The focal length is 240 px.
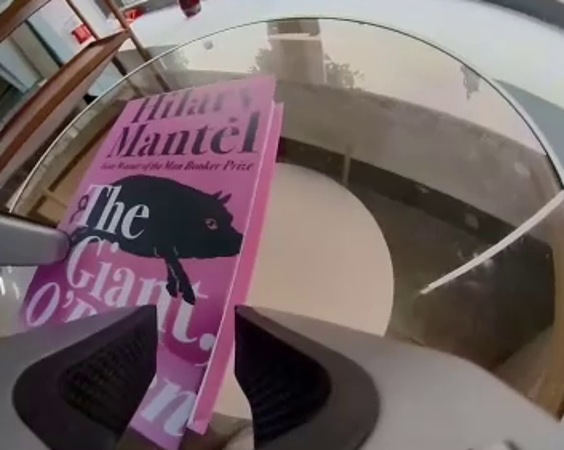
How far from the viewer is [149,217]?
5.16 inches

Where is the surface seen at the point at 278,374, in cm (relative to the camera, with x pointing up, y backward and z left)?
(-5.6, -8.8, -0.2)

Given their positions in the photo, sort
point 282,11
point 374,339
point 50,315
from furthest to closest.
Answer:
1. point 282,11
2. point 50,315
3. point 374,339

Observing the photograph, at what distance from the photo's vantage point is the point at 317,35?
26.4cm

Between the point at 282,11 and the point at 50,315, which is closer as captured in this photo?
the point at 50,315

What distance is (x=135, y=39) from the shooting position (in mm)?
436

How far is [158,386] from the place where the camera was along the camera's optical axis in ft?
0.323

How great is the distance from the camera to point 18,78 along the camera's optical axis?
93.2 cm

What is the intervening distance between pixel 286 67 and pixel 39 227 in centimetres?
35.3

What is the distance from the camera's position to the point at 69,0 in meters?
0.348

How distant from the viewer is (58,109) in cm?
34.2

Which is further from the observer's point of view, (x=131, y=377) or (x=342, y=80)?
(x=342, y=80)

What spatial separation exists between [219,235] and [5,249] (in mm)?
137

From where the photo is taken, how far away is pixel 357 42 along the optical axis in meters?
0.252

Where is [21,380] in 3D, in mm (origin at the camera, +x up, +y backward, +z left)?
(-43, -32, 57)

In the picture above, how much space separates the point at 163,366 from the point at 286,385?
0.061m

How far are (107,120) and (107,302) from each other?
334 mm

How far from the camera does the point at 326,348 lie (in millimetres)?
79

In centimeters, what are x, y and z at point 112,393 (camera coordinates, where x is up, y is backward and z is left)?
(-6.9, -7.0, 5.8)

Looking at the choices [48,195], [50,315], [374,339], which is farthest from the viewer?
[48,195]

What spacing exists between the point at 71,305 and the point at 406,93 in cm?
37.7

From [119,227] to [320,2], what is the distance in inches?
22.30

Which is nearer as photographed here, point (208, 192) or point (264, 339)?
point (264, 339)
